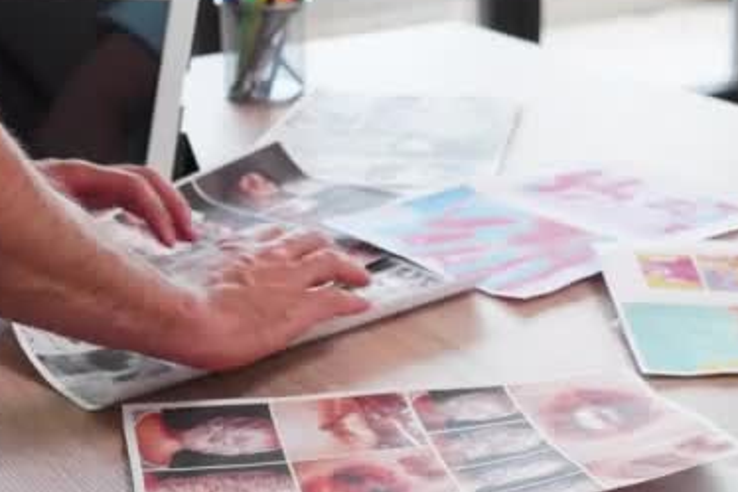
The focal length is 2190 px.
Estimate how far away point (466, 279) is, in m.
1.690
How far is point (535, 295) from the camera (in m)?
1.669
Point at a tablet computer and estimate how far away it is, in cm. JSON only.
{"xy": [73, 58], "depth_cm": 192.2}
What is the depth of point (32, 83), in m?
1.926
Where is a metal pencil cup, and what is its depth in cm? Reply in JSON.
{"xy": [263, 50], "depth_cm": 223.3}
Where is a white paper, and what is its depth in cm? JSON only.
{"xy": [397, 139], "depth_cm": 206.2}
